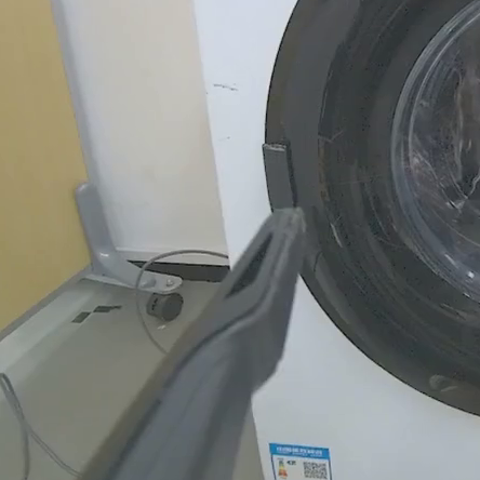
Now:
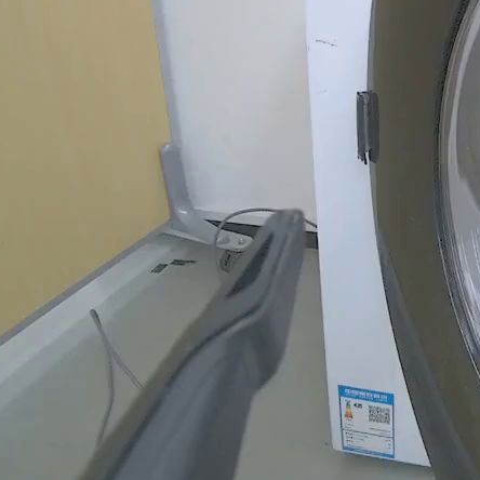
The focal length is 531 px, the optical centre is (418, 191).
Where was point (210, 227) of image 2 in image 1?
[134, 269]
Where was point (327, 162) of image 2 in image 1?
[235, 212]
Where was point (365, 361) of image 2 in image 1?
[296, 416]
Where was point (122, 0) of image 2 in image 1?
[23, 34]
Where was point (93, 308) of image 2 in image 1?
[3, 371]
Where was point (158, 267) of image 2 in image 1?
[79, 316]
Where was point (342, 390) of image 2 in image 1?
[273, 448]
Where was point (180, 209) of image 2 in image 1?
[100, 252]
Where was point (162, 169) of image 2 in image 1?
[78, 210]
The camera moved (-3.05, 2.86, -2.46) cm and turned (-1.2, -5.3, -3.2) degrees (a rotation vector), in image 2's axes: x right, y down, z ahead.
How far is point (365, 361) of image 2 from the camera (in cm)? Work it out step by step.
Same point in image 1: (296, 416)
Lens distortion: small
With the camera's turn undone = (296, 416) rotated by (1.2, 5.3, 3.2) degrees = (336, 394)
Shift in y = 394 - 361 = 33 px
Pixels from centre = 394 - 191 = 203 px
Depth = (focal length × move down - pixels from centre × move ahead) / shift = (531 × 2.86 - 203 × (-2.46)) / 33 = (1518.66 - (-499.38)) / 33 = 2018.04 / 33 = 61.2 cm
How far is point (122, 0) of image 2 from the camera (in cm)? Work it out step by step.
Same point in image 1: (23, 34)
Lens distortion: too large to triangulate
Estimated depth ≈ 95.4 cm
